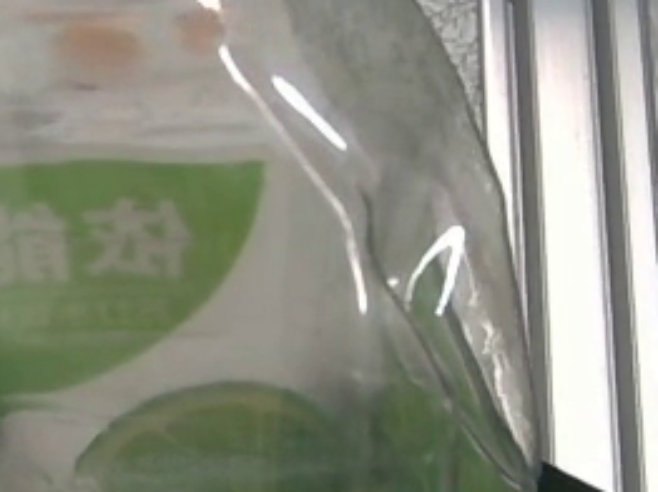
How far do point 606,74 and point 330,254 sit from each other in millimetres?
124

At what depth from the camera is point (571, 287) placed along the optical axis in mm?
357

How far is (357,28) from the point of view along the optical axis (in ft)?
1.123

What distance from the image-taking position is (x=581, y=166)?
36.6 cm

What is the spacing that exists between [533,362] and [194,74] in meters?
0.150

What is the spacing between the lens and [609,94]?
14.70 inches

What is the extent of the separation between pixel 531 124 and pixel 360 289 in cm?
8.9

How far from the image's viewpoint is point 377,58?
341mm

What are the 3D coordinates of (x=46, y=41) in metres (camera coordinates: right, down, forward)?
(-0.093, -0.068, 0.315)

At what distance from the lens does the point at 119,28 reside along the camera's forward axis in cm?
32.1

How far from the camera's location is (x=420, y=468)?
97mm

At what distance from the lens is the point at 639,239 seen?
1.197ft

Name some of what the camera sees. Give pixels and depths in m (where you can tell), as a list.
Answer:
- green-labelled bottle (101, 375)
- aluminium rail (654, 124): 0.374 m

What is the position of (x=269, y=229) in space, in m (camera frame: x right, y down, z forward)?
(-0.021, -0.006, 0.334)

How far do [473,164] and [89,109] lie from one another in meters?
0.130
